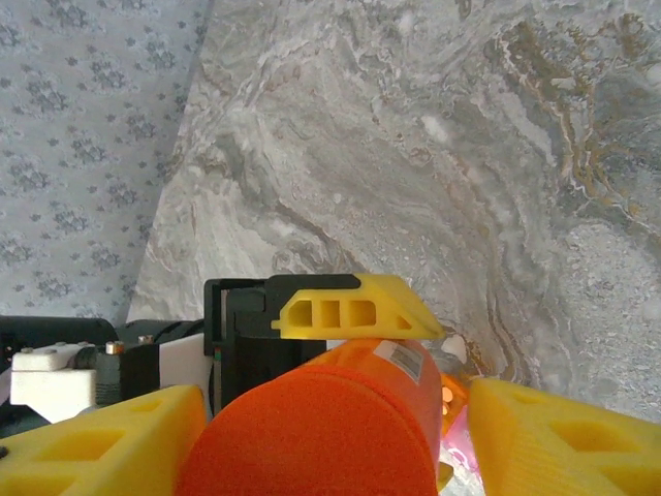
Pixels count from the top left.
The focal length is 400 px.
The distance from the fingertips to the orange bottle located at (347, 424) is 1.6 centimeters.
